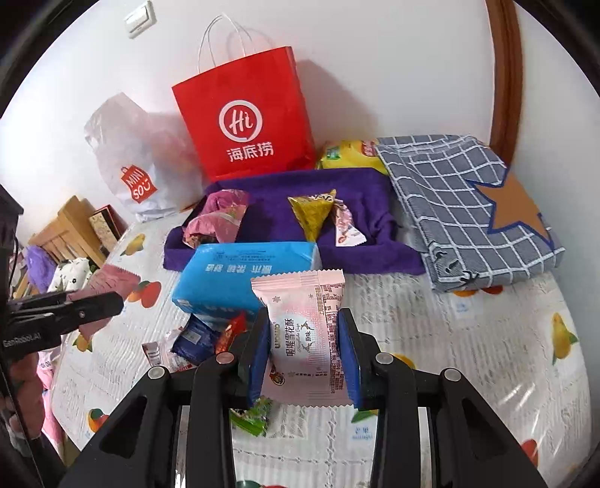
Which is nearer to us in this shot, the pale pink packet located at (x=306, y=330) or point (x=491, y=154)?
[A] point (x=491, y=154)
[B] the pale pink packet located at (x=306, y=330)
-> [B]
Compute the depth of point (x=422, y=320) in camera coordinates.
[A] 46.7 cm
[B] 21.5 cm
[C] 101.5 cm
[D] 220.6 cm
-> [B]
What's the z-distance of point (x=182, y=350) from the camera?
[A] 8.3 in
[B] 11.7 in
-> [A]
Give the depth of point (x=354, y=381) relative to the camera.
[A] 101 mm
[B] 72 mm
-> [B]
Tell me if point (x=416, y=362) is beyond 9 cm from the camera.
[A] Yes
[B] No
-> [A]
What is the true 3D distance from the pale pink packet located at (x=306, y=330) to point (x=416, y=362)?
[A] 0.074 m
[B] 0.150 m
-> [B]
